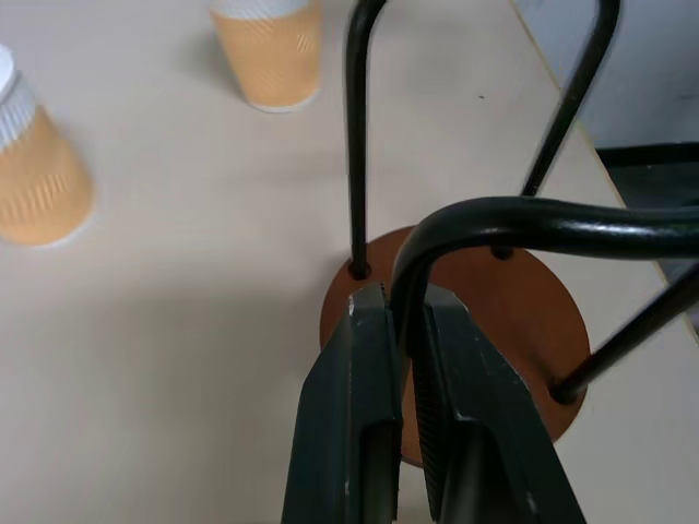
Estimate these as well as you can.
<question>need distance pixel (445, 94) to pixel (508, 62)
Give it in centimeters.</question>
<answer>6.1</answer>
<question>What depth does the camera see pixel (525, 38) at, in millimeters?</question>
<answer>324</answer>
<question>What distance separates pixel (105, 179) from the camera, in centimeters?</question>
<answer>26.6</answer>
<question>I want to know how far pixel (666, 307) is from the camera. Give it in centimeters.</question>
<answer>10.6</answer>
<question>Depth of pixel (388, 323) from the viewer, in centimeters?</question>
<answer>7.5</answer>
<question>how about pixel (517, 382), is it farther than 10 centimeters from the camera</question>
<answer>No.</answer>
